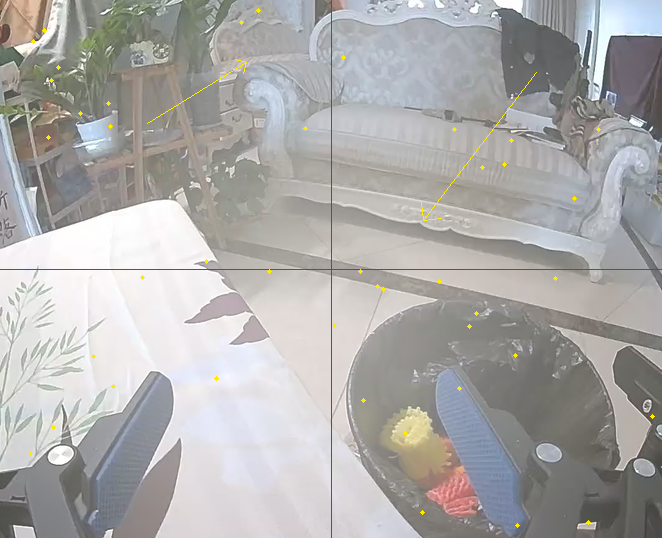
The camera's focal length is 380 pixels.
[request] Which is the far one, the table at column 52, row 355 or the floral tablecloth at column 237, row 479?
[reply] table
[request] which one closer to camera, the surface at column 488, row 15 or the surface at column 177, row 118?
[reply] surface at column 177, row 118
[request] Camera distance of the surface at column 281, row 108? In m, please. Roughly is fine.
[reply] 1.5
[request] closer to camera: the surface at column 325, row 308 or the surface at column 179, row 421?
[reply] surface at column 179, row 421
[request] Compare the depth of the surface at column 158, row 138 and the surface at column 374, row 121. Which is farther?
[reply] surface at column 374, row 121
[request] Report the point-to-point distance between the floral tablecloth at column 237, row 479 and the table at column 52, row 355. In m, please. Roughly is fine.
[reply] 0.2
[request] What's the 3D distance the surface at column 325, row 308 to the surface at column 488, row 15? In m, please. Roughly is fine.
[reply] 1.9
